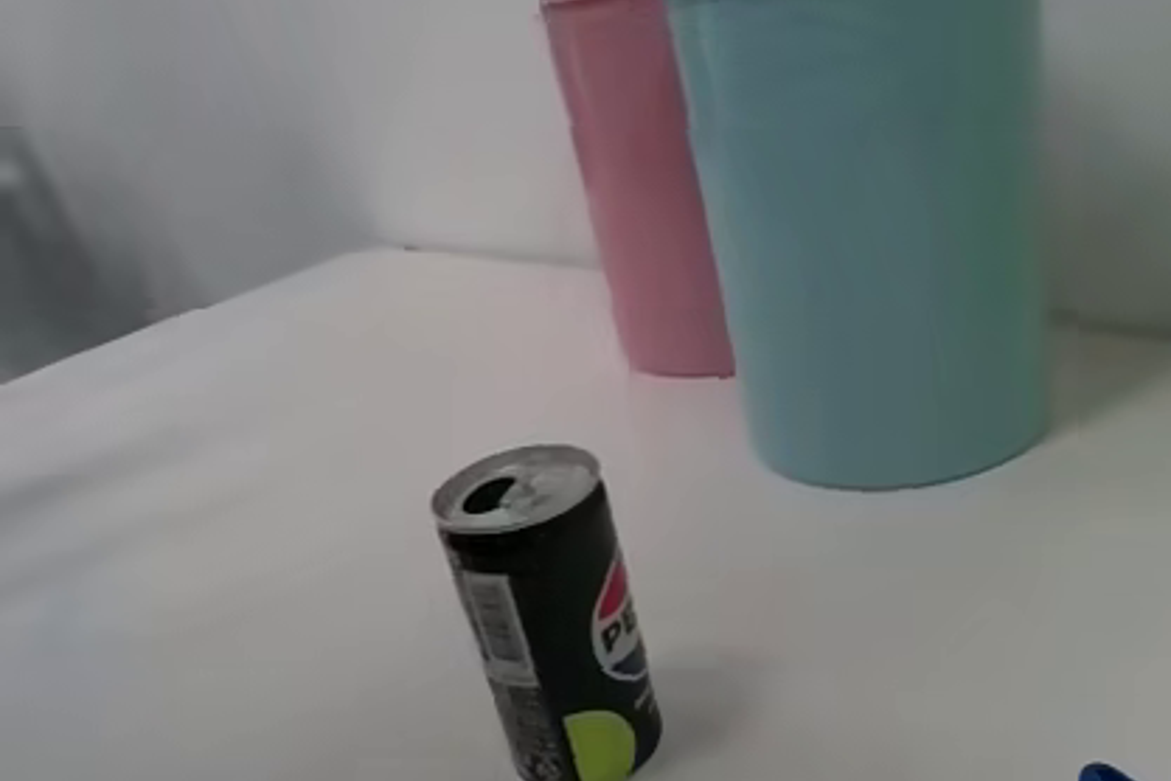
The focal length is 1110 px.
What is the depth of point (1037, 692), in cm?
36.4
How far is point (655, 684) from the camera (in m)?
0.406
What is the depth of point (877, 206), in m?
0.443
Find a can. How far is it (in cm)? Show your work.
Pixel: (534, 560)
Endpoints: (478, 644), (631, 598)
Size in the image = sqrt((631 - 478)^2 + (644 - 598)^2) = 160 px
Physical size: about 4.9 cm
Depth = focal length * physical size / size in the image = 1110 * 4.9 / 160 = 34.0 cm
